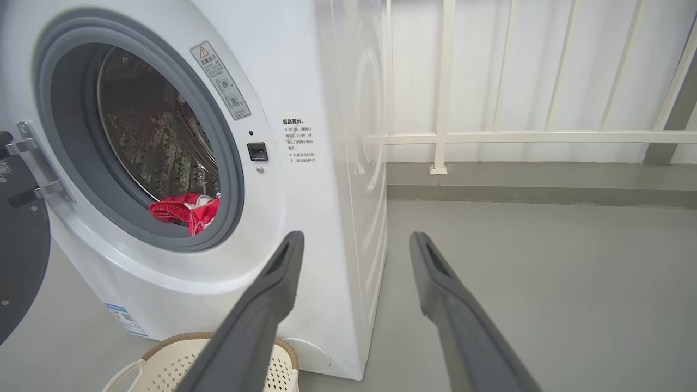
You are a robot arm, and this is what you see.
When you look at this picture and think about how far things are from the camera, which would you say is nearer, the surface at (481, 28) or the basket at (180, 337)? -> The basket at (180, 337)
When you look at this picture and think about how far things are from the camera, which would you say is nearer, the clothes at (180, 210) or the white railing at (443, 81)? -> The clothes
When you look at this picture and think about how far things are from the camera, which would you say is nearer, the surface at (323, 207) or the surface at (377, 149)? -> The surface at (323, 207)
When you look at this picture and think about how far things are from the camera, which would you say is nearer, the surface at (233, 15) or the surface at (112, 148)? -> The surface at (233, 15)
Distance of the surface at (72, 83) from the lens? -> 0.353 m
